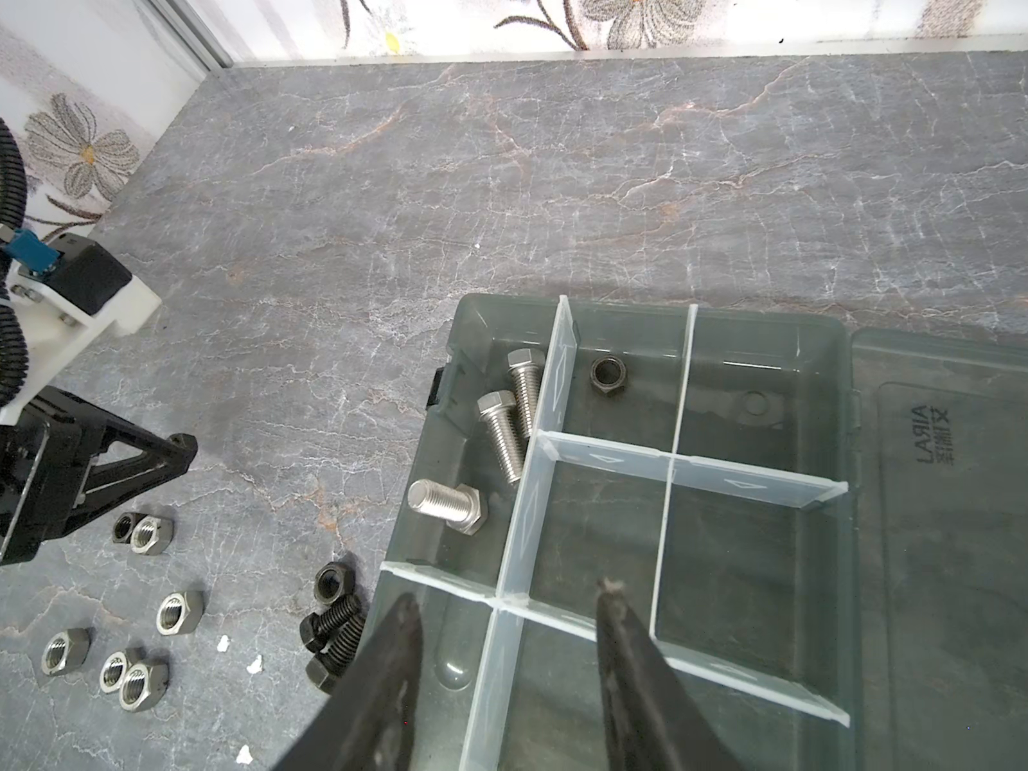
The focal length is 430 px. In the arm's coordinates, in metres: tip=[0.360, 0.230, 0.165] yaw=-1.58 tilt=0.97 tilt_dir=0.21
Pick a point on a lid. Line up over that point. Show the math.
Lid: at (985, 421)
Spot straight below the gripper: (570, 617)
Offset right in the picture ≈ 0.191 m
Offset up in the picture ≈ 0.077 m
Picture right, in the arm's axes = (cos(yaw), sin(yaw)) = (cos(-1.58), sin(-1.58)) = (-0.009, -1.000)
Picture up, in the arm's axes = (-sin(yaw), cos(yaw)) = (1.000, -0.009)
Move = offset right × picture right + offset up × picture up = 0.191 × (-0.009, -1.000) + 0.077 × (1.000, -0.009) = (0.075, -0.192) m
Goal = tip + move = (0.360, 0.230) + (0.075, -0.192) = (0.435, 0.038) m
Length of the move = √(0.075² + (-0.192)²) = 0.206 m
Lined up before moving (within 0.02 m)? 0.206 ≥ 0.02, so no
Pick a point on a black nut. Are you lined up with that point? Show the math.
Black nut: at (333, 579)
Spot straight below the gripper: (570, 617)
Offset right in the picture ≈ -0.157 m
Offset up in the picture ≈ 0.018 m
Picture right, in the arm's axes = (cos(yaw), sin(yaw)) = (cos(-1.58), sin(-1.58)) = (-0.009, -1.000)
Picture up, in the arm's axes = (-sin(yaw), cos(yaw)) = (1.000, -0.009)
Move = offset right × picture right + offset up × picture up = -0.157 × (-0.009, -1.000) + 0.018 × (1.000, -0.009) = (0.019, 0.157) m
Goal = tip + move = (0.360, 0.230) + (0.019, 0.157) = (0.379, 0.387) m
Length of the move = √(0.019² + 0.157²) = 0.158 m
Lined up (within 0.02 m)? 0.158 ≥ 0.02, so no
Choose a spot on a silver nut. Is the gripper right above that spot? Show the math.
Silver nut: at (63, 654)
Spot straight below the gripper: (570, 617)
Offset right in the picture ≈ -0.360 m
Offset up in the picture ≈ -0.025 m
Picture right, in the arm's axes = (cos(yaw), sin(yaw)) = (cos(-1.58), sin(-1.58)) = (-0.009, -1.000)
Picture up, in the arm's axes = (-sin(yaw), cos(yaw)) = (1.000, -0.009)
Move = offset right × picture right + offset up × picture up = -0.360 × (-0.009, -1.000) + (-0.025) × (1.000, -0.009) = (-0.022, 0.360) m
Goal = tip + move = (0.360, 0.230) + (-0.022, 0.360) = (0.338, 0.590) m
Length of the move = √((-0.022)² + 0.360²) = 0.361 m
Lined up (within 0.02 m)? 0.361 ≥ 0.02, so no
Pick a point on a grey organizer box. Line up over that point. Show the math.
Grey organizer box: at (685, 493)
Spot straight below the gripper: (570, 617)
Offset right in the picture ≈ 0.057 m
Offset up in the picture ≈ 0.055 m
Picture right, in the arm's axes = (cos(yaw), sin(yaw)) = (cos(-1.58), sin(-1.58)) = (-0.009, -1.000)
Picture up, in the arm's axes = (-sin(yaw), cos(yaw)) = (1.000, -0.009)
Move = offset right × picture right + offset up × picture up = 0.057 × (-0.009, -1.000) + 0.055 × (1.000, -0.009) = (0.054, -0.057) m
Goal = tip + move = (0.360, 0.230) + (0.054, -0.057) = (0.414, 0.173) m
Length of the move = √(0.054² + (-0.057)²) = 0.079 m
Lined up before moving (within 0.02 m)? 0.079 ≥ 0.02, so no
